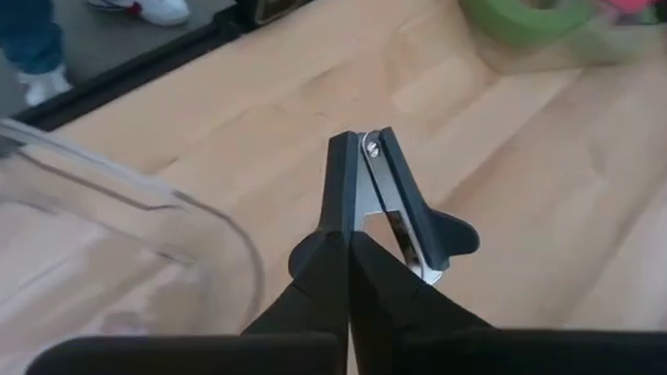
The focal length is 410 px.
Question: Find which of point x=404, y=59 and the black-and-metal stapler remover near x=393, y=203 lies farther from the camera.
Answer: point x=404, y=59

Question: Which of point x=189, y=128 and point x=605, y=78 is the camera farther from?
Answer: point x=605, y=78

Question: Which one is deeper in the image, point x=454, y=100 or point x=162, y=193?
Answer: point x=454, y=100

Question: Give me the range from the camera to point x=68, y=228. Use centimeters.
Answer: 23.1

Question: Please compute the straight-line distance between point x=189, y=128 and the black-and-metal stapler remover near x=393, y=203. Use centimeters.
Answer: 19.0

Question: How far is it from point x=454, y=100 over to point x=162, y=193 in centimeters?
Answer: 25.6

